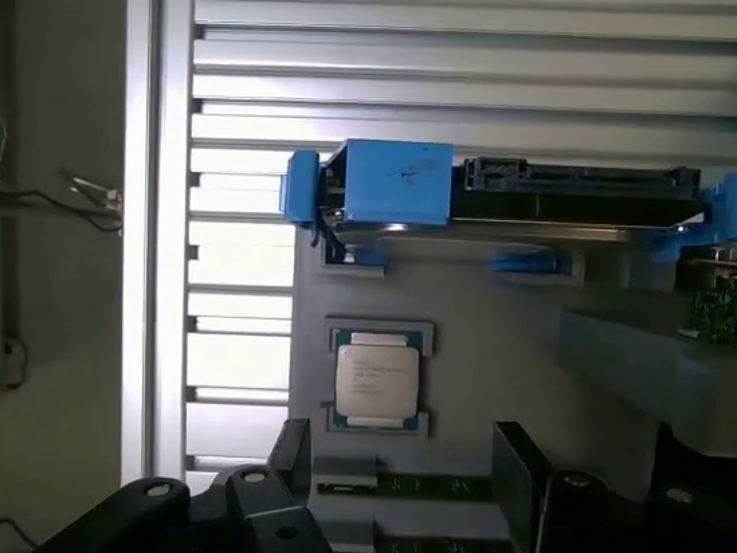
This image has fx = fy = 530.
Operator: How much deeper does the grey holder @ column 479, row 388 sit in the image than the hard drive @ column 560, row 195?
Robot: 15.0 cm
Operator: Along the viewing direction, how far away is the grey tray @ column 466, row 321?
Robot: 28.4 cm
Operator: How much distance separates the camera from the cpu @ column 379, row 376?
Robot: 27.1 cm
Operator: Which one is deeper in the image, the spot at pixel column 560, row 168 or the spot at pixel column 598, row 63?
Robot: the spot at pixel column 598, row 63
Operator: How far off is the spot at pixel column 572, row 310 from whoever took this picture?
Robot: 28.0 cm
Operator: Estimate the distance from the camera to the spot at pixel column 57, row 98.
Robot: 108.7 cm
